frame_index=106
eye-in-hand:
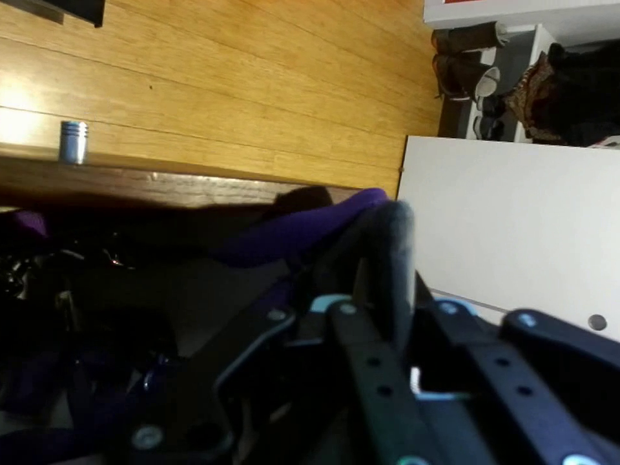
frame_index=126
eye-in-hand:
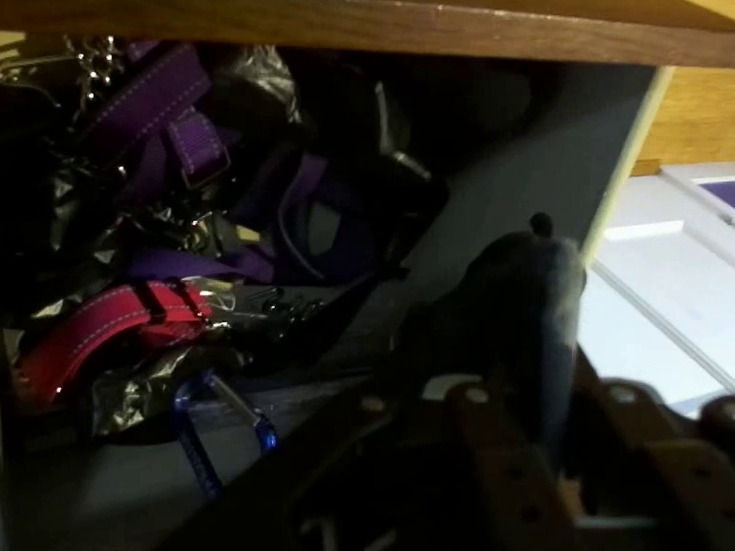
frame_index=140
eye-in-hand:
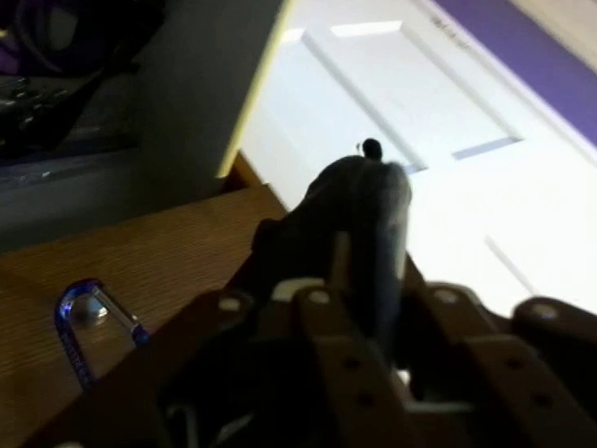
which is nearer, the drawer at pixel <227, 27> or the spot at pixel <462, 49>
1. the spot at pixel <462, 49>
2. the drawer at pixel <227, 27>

2.

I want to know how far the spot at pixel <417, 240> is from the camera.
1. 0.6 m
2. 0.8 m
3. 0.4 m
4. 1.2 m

4.

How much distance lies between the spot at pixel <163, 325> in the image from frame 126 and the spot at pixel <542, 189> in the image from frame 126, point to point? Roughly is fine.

0.2 m

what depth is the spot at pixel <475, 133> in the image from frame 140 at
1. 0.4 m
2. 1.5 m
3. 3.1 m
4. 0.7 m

2.

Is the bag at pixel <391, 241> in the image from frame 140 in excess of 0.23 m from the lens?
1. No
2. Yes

1.

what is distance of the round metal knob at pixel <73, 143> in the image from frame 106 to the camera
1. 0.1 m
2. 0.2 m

2.

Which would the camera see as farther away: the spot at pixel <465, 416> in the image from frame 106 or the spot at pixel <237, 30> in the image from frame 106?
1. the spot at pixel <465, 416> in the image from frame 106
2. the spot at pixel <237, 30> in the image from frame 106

2.

